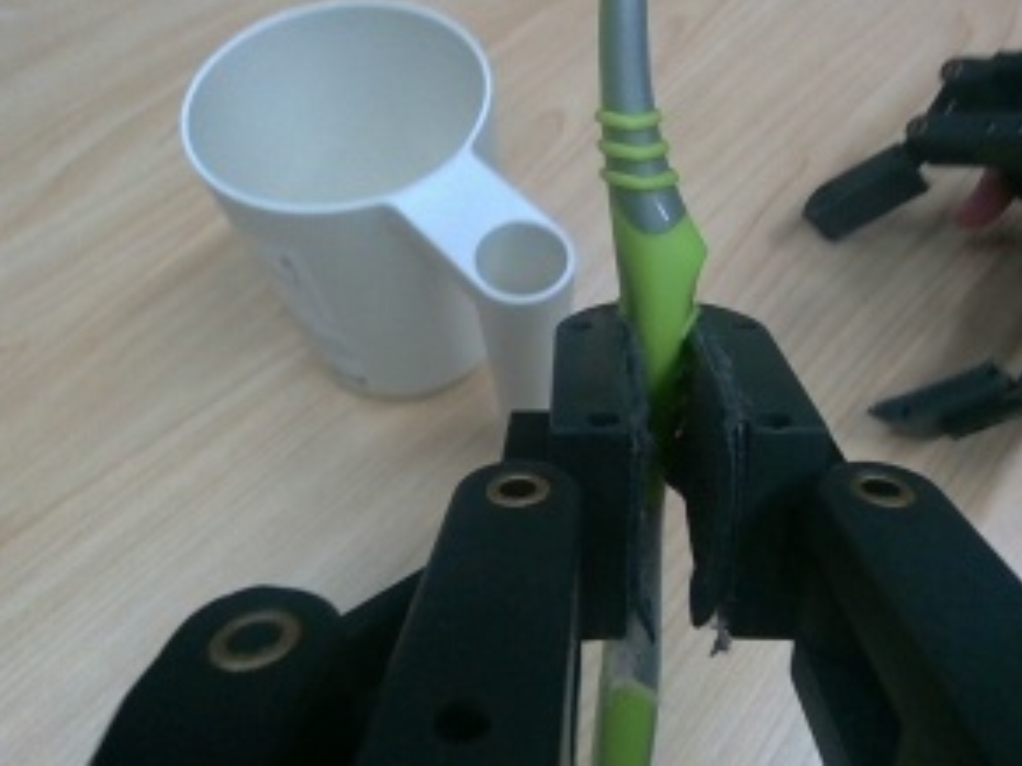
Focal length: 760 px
<question>The length of the white round plastic cup is what?</question>
<answer>115 millimeters.</answer>
